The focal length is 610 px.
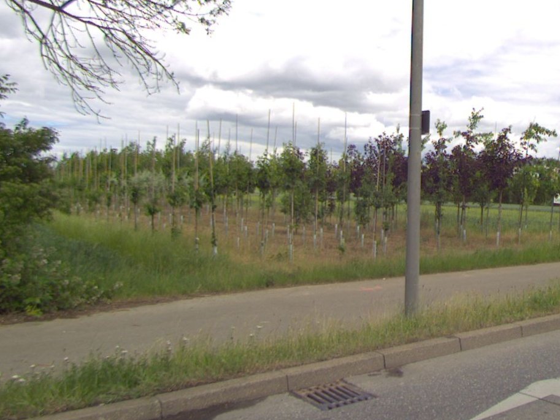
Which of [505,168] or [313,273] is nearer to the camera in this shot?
[313,273]

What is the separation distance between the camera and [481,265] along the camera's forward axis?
17039 mm

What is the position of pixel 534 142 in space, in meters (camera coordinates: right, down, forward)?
(11.49, -2.95, 26.06)

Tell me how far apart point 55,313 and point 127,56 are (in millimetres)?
4504

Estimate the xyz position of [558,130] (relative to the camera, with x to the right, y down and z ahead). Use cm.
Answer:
(1247, -344, 2569)

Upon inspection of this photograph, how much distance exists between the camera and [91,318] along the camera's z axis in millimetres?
9590

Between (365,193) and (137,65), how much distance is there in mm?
13182

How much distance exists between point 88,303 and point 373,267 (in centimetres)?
687

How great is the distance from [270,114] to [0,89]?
928 centimetres

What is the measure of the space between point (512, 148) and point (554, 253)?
23.1 feet

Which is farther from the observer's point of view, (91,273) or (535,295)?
(91,273)

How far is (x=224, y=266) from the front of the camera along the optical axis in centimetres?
1331

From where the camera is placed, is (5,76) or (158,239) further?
(158,239)

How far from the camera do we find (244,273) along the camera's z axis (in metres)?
13.1

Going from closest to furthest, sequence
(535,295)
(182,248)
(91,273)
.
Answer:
(535,295), (91,273), (182,248)

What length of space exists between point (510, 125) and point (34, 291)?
23.5 meters

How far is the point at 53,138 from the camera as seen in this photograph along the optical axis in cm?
1041

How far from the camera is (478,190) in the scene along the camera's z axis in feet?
103

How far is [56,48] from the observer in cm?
1273

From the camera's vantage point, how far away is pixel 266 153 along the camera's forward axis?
63.7 feet

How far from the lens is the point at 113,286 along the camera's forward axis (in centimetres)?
1140

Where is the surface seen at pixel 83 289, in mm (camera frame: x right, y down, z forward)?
(-3177, 1265, 10830)

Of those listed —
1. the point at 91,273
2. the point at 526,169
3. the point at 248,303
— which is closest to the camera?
the point at 248,303
